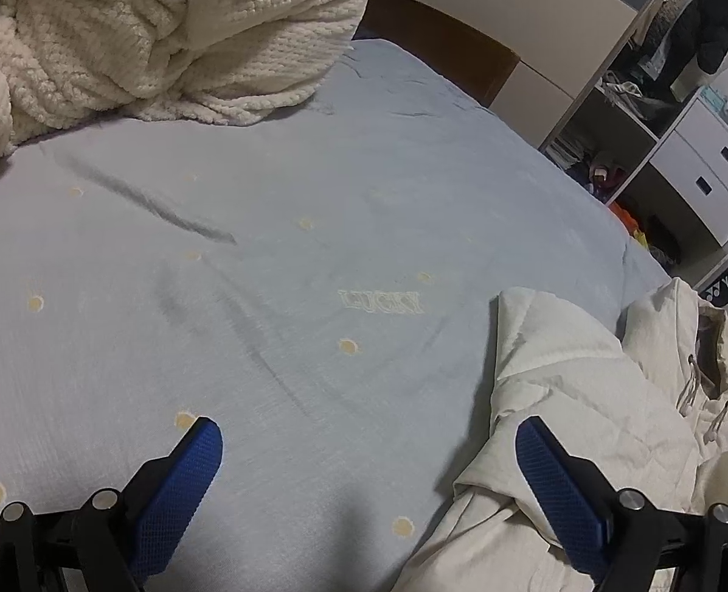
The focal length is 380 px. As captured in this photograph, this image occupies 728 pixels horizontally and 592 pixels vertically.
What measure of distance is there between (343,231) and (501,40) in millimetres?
1472

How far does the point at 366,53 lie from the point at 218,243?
86.9cm

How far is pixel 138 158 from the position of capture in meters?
0.297

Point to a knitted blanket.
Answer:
(126, 24)

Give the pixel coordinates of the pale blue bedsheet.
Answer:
(248,261)

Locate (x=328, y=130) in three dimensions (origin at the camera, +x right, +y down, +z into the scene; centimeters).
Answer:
(-5.1, -23.4, 49.3)

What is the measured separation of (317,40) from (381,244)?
30.4 cm

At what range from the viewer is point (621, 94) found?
44.43 inches

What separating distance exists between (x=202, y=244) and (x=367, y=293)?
13.2cm

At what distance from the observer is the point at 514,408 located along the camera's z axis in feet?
0.712

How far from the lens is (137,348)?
18.6 centimetres

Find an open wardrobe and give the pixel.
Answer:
(704, 103)

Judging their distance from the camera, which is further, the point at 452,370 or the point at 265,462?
the point at 452,370

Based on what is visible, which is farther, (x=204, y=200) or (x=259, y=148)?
(x=259, y=148)

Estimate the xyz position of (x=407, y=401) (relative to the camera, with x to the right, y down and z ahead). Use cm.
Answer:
(2.9, 6.8, 23.7)

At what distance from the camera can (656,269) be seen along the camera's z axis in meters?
0.724

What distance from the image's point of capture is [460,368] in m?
0.275

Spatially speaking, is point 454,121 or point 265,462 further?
point 454,121

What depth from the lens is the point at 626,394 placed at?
0.800ft

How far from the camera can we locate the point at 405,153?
52.5 centimetres
